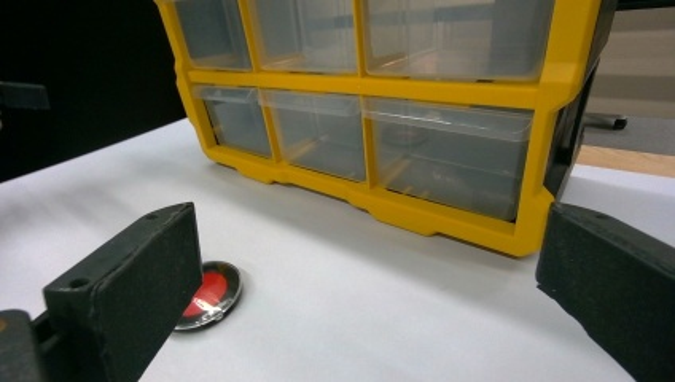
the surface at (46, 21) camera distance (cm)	105
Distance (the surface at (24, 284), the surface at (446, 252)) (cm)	34
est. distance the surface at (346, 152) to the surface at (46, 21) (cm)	126
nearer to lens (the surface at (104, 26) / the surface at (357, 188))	surface at (357, 188)
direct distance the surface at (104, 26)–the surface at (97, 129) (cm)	35
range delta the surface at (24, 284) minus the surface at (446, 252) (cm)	4
